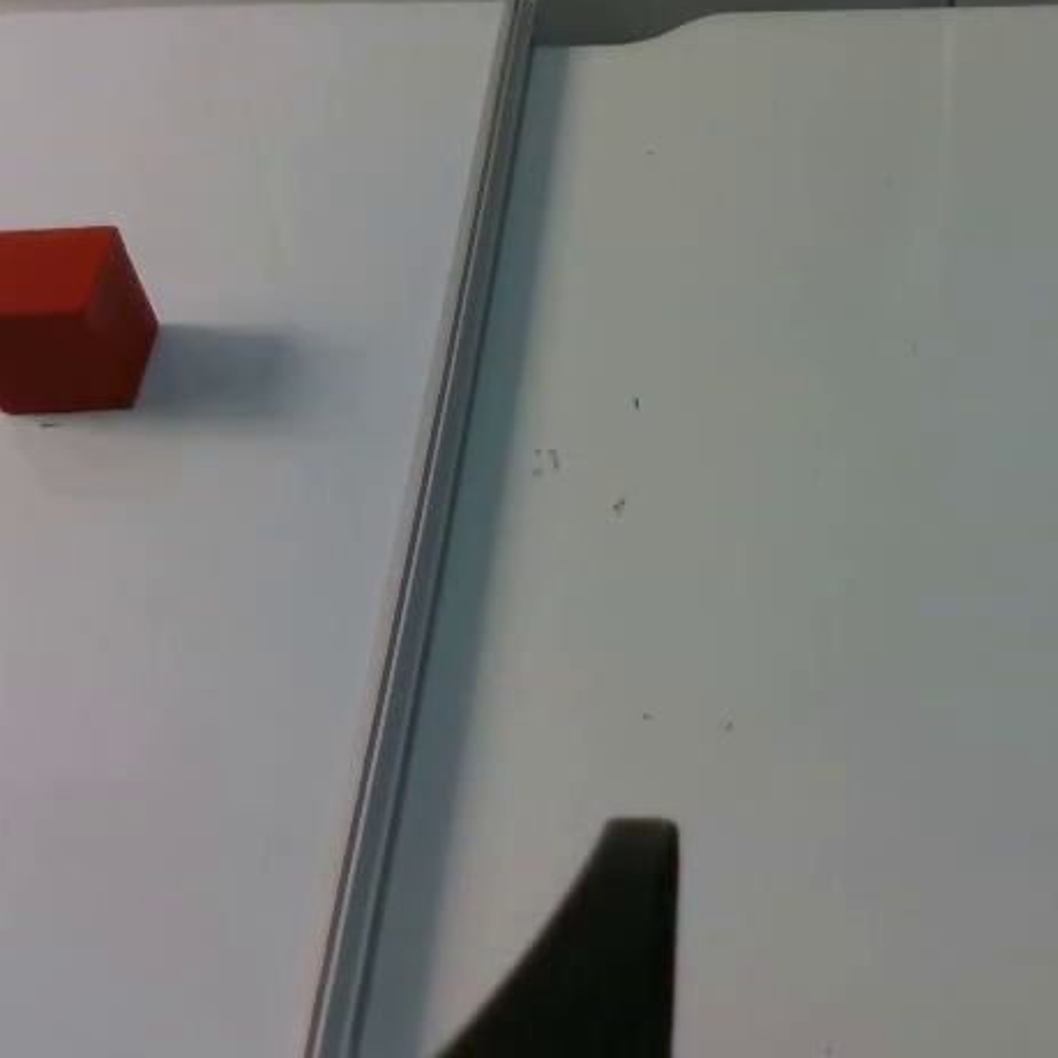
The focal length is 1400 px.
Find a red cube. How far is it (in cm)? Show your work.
Position in the image: (74, 316)
Endpoints: (78, 229), (78, 411)
Apparent span = 411 - 229 = 182 px
True span ≈ 6.8 cm
Depth = focal length × true span / apparent span = 1400 × 6.8 / 182 = 52.3 cm
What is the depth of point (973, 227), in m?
0.605
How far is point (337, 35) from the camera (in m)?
0.713
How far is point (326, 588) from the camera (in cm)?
48.5
